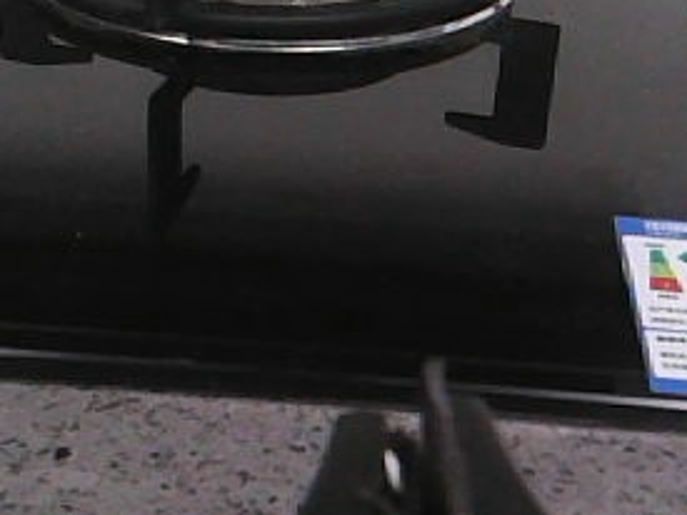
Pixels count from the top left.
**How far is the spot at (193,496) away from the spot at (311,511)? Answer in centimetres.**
12.4 centimetres

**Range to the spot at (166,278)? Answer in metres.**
0.258 metres

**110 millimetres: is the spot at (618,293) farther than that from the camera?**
yes

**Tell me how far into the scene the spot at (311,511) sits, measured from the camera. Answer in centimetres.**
9.4 centimetres

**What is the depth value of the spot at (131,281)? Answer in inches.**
10.1 inches

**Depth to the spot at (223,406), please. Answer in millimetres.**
234 millimetres

